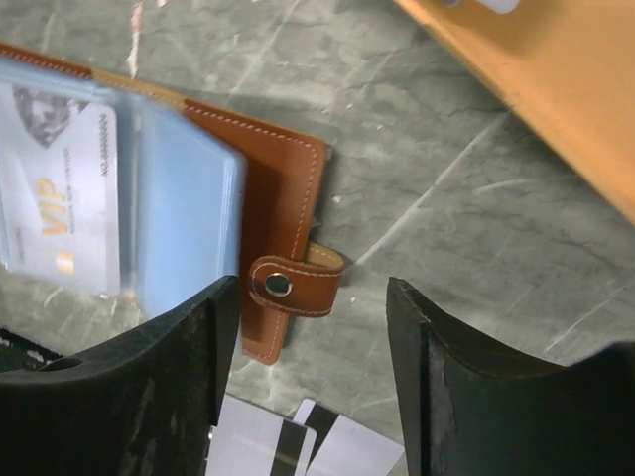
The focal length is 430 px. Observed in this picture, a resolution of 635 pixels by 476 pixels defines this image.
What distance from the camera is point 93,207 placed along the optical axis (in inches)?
7.18

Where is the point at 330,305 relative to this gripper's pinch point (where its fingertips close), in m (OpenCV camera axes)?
(0.007, 0.009, 0.023)

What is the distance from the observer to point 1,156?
0.182m

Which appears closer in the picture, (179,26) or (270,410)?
(179,26)

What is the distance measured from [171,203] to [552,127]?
141mm

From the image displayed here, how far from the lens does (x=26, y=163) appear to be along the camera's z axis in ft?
0.591

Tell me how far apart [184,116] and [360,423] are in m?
0.158

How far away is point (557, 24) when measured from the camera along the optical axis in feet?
0.404

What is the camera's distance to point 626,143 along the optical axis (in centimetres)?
12.9

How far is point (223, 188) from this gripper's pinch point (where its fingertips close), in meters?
0.049

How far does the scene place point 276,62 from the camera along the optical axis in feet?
0.502

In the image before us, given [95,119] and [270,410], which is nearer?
[95,119]

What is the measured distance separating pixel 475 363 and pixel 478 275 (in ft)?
0.313

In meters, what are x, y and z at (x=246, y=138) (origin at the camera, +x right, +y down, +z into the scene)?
(-0.026, -0.037, 0.160)

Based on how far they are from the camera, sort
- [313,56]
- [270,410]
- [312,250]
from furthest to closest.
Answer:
[270,410]
[312,250]
[313,56]

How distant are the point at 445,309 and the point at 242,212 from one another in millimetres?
89

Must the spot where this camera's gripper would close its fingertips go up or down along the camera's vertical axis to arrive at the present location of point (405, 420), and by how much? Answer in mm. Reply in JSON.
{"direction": "down", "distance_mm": 32}

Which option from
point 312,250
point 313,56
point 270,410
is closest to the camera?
point 313,56

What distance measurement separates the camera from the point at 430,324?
0.099 m

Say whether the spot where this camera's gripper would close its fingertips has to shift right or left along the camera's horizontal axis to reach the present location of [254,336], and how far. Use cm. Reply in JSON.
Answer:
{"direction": "left", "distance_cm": 2.6}

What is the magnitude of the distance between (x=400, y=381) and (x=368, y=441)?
0.104 meters

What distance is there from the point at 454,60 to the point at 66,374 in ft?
0.442

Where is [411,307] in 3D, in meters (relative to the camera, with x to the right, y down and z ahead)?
(0.024, 0.018, 0.112)

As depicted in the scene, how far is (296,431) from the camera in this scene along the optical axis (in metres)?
0.217

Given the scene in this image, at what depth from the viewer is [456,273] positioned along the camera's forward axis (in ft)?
0.540

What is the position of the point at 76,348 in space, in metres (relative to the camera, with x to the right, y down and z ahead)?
(-0.133, 0.061, 0.240)
